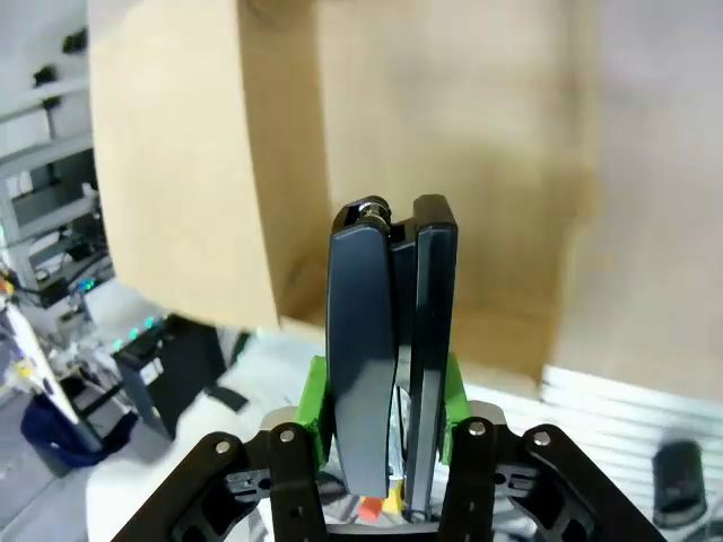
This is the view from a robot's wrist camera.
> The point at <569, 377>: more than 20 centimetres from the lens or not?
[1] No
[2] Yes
2
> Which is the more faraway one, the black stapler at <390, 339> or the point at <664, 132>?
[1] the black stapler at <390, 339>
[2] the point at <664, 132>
2
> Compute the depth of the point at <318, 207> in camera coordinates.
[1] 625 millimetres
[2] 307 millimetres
2
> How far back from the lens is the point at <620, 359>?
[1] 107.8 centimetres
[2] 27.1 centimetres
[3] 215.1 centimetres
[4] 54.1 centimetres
2
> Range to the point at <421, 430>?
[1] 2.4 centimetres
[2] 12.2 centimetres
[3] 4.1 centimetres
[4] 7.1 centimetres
2
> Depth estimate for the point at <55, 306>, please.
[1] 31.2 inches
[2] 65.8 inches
2
